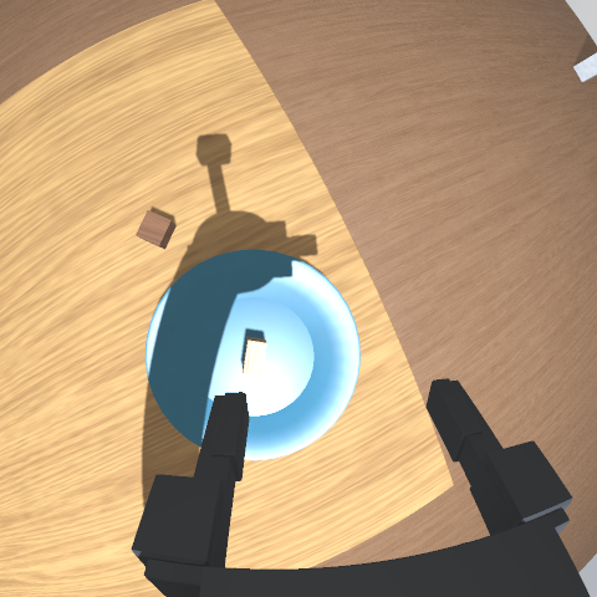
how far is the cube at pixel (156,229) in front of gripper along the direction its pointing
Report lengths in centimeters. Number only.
23.2
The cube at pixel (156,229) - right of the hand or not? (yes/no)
no
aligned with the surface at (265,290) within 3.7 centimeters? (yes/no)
no
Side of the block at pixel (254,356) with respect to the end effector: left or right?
left
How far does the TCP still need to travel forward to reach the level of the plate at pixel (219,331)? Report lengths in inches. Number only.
8.8
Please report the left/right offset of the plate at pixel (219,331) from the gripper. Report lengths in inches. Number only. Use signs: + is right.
-3.9
